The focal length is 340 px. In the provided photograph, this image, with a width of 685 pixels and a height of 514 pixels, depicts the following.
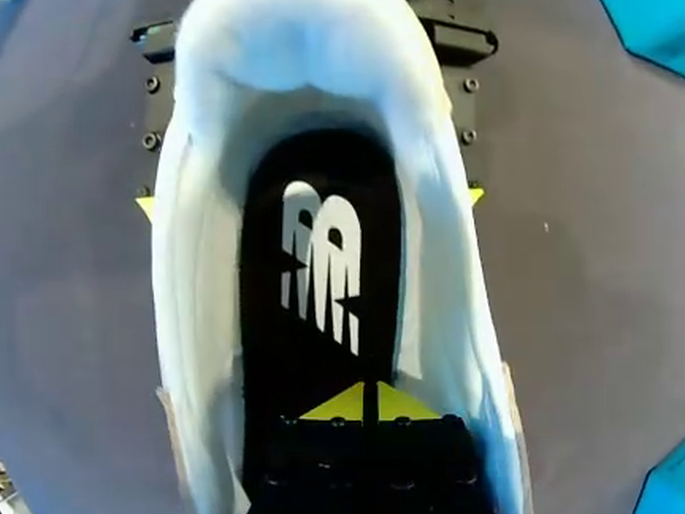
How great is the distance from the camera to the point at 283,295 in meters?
0.12

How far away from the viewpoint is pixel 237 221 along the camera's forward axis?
109mm

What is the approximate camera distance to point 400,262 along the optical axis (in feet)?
0.37

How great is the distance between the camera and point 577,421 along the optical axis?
0.539 feet

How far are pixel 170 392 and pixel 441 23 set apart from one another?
0.13 meters

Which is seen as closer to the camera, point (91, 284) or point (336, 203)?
point (336, 203)

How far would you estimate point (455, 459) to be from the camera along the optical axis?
0.224 feet

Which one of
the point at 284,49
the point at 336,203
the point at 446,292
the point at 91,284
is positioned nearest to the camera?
the point at 284,49

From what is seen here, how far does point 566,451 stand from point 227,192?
0.25m

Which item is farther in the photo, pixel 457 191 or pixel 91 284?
pixel 91 284

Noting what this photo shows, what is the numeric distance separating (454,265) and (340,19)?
0.06 metres

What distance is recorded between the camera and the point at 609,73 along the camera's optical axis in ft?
0.53

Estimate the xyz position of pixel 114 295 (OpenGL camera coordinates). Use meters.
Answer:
(-0.124, -0.020, -0.149)

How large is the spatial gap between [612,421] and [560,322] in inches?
4.50

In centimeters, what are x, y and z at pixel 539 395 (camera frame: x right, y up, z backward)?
(11.7, -8.4, -16.2)

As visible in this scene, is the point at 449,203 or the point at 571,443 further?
the point at 571,443

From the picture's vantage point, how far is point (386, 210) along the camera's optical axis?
11.3 cm

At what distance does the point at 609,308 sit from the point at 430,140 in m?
0.19

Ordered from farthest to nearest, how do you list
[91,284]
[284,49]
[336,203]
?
[91,284], [336,203], [284,49]

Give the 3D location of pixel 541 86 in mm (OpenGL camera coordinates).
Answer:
(119, 106, -159)

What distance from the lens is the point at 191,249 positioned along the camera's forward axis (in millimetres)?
75

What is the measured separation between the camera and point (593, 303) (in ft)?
0.53

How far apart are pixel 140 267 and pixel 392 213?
5.08 inches
